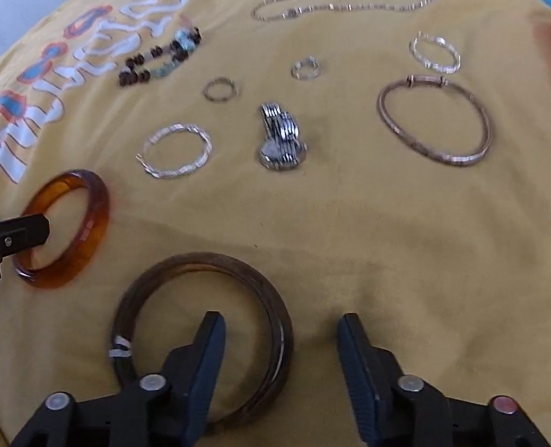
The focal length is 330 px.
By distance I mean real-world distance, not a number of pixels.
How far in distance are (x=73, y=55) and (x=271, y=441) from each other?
0.391 meters

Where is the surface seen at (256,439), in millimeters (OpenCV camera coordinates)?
(-7, 78, 100)

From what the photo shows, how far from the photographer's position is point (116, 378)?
115 millimetres

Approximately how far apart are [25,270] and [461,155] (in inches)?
9.56

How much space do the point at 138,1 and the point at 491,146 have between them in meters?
0.425

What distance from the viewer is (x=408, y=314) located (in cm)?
11.5

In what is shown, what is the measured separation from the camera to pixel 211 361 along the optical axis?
0.094 meters

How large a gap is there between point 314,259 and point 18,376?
0.167 metres

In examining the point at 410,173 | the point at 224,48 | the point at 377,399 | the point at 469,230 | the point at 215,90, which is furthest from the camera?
the point at 224,48

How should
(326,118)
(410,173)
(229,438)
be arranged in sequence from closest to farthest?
(229,438) < (410,173) < (326,118)

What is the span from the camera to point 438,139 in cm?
15.4

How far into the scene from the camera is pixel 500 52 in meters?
0.182

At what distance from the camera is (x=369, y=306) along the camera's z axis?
0.119 m

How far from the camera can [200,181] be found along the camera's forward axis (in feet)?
0.529

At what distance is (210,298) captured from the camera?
5.14 inches

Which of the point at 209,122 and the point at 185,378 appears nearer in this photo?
the point at 185,378

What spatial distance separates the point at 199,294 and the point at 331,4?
25.9 cm

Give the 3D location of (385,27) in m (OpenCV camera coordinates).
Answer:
(0.084, -0.153, 0.210)

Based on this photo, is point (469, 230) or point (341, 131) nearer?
point (469, 230)

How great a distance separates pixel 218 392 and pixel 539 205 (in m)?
0.171

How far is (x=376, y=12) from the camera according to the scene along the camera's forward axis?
22.1cm

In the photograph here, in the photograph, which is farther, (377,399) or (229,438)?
(229,438)

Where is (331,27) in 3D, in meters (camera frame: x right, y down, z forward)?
(0.042, -0.152, 0.218)
